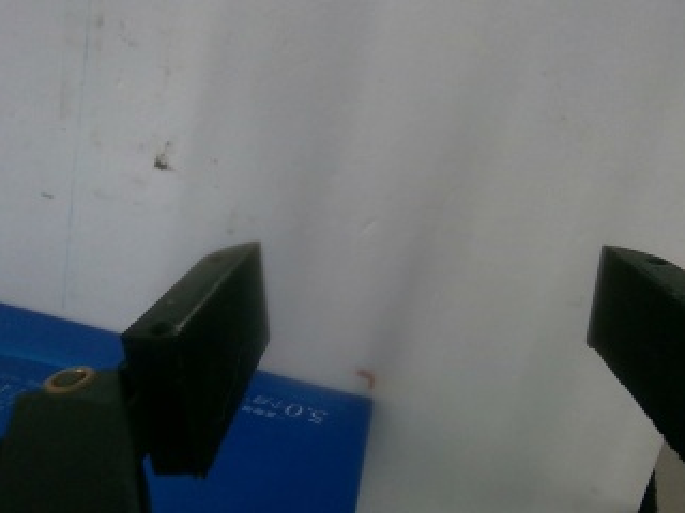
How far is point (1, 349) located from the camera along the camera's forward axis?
7.70 inches

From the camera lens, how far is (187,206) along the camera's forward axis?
0.715 ft

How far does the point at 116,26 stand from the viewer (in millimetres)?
209

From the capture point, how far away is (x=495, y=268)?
0.204 meters

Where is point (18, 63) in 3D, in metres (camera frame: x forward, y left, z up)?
(0.217, 0.143, 0.086)

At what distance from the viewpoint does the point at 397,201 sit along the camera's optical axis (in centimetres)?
20.5

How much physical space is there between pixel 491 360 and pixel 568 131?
107 mm

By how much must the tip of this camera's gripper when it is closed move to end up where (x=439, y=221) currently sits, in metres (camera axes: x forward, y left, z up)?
(0.091, -0.024, 0.023)

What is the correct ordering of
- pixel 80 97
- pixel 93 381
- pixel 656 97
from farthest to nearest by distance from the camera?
pixel 80 97 > pixel 656 97 > pixel 93 381

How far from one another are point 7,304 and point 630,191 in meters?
0.294

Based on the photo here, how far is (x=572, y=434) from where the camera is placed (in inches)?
8.34

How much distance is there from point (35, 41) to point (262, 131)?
0.107 m

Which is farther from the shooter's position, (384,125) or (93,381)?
(384,125)

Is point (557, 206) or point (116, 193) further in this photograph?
point (116, 193)

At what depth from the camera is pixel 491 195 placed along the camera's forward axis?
19.9 cm

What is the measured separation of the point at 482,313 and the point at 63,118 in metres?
0.209

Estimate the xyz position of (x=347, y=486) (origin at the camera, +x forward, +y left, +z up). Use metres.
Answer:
(0.159, -0.002, -0.079)

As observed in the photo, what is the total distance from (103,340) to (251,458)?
0.104 m

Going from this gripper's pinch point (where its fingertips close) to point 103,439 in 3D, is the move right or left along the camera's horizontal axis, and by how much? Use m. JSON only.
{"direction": "left", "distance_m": 0.049}

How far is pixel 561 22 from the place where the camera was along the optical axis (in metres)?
0.183

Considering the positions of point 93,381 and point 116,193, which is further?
point 116,193

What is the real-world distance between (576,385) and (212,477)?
16.1cm

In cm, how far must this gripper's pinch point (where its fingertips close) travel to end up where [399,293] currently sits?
10.0

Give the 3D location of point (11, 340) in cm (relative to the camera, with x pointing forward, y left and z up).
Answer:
(20.4, 13.6, -3.5)

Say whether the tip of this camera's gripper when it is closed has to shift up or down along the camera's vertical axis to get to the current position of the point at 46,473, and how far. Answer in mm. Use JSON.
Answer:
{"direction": "down", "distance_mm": 17}

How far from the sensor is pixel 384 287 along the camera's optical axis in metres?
0.212

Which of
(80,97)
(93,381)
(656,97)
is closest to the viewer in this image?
(93,381)
